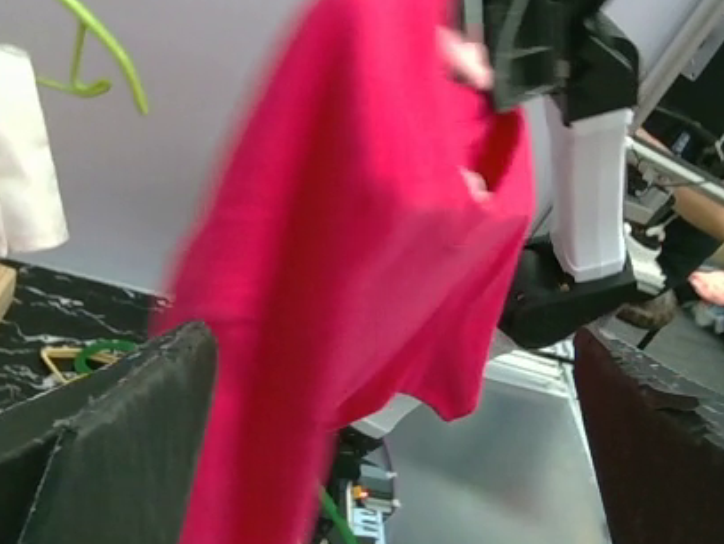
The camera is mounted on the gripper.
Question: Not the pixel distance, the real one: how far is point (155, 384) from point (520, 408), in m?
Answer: 1.057m.

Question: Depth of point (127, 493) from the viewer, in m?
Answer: 0.102m.

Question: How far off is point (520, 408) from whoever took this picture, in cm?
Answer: 111.0cm.

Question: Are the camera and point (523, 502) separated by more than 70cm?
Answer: Yes.

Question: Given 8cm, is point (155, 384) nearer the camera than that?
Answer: No.

